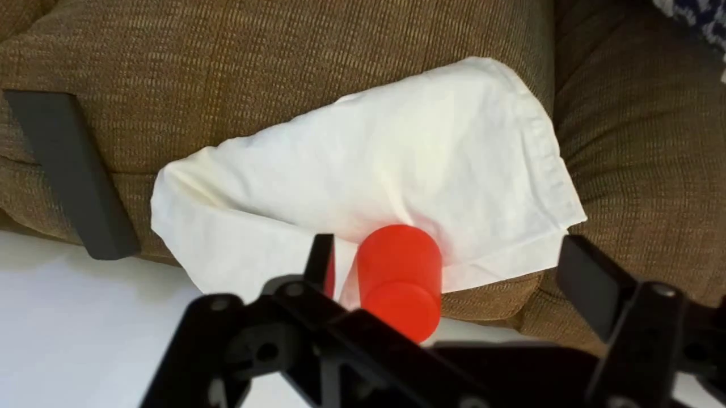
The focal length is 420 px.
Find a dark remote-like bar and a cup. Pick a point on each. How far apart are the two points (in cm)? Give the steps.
Dark remote-like bar: pixel (74, 170), depth ≈ 34.4 cm
Cup: pixel (400, 260), depth ≈ 32.2 cm
Gap in the image plane ≈ 27.7 cm
Depth gap = 34.4 - 32.2 = 2.2 cm
Distance = √(gap in the image plane² + depth gap²) = √(27.7² + 2.2²) = 27.8 cm
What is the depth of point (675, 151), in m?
0.420
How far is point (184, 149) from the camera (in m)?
0.354
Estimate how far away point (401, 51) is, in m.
0.360
